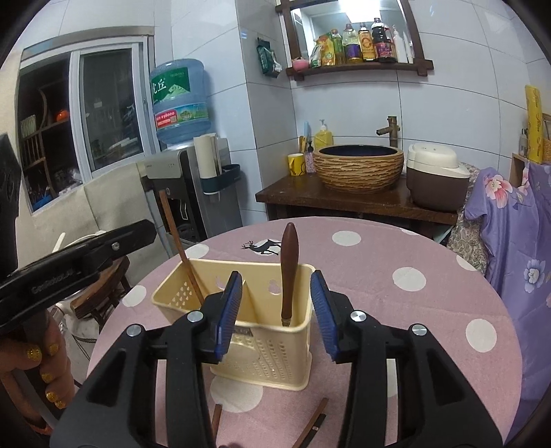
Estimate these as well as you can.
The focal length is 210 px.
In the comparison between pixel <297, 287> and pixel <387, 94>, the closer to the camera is pixel <297, 287>.
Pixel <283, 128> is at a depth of 102.4 cm.
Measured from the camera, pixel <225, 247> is 53.3 cm away.
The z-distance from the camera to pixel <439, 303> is 26.1 cm.
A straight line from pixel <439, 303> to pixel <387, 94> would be 97.3 cm long.
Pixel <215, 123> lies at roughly 91.1 cm from the camera.
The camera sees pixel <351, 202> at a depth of 68.8 cm.
